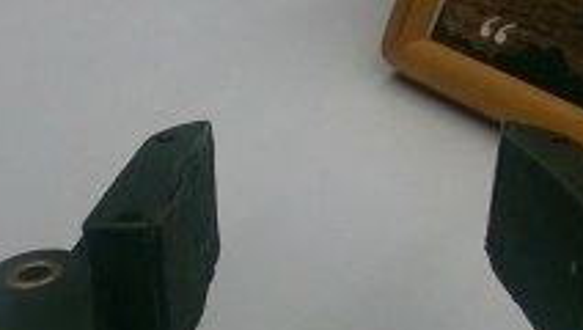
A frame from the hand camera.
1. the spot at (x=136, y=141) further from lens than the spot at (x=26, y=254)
Yes
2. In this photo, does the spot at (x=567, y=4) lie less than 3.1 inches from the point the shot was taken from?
No
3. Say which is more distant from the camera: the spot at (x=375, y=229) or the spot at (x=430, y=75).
The spot at (x=430, y=75)
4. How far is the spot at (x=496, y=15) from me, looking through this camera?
7.7 inches
